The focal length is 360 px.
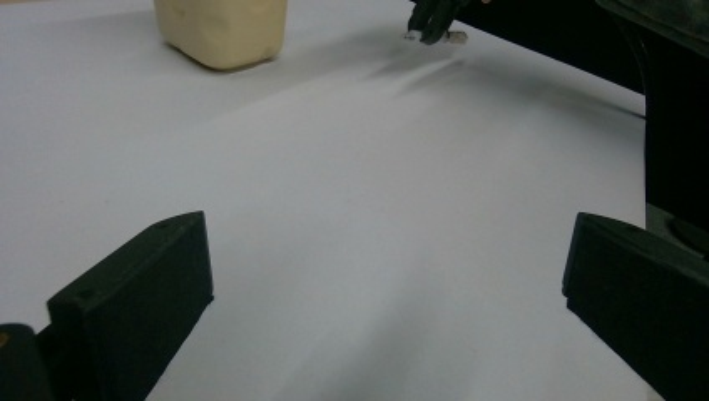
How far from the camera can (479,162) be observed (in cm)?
27.6

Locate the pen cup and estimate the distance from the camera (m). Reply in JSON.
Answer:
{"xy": [221, 30], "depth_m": 0.259}

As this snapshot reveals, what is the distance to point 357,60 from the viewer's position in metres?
0.36

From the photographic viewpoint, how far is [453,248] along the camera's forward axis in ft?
0.67

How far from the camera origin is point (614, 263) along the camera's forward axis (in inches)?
2.89

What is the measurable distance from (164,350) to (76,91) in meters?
0.24

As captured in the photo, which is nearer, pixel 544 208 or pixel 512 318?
pixel 512 318

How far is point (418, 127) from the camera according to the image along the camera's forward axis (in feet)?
0.96

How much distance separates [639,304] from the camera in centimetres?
6.9

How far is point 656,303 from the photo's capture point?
2.60 inches

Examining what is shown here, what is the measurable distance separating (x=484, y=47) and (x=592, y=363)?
42.8 centimetres

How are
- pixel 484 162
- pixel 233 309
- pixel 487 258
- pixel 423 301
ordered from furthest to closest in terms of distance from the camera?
pixel 484 162 → pixel 487 258 → pixel 423 301 → pixel 233 309

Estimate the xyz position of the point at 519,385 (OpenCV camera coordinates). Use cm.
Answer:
(7.1, 7.9, 15.4)

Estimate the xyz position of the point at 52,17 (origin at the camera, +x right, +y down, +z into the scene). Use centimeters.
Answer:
(-24.5, -14.9, 29.3)

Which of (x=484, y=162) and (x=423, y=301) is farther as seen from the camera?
(x=484, y=162)

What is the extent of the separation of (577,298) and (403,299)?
97 millimetres

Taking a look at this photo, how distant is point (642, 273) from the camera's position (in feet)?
0.22

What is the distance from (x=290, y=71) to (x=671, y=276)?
305mm
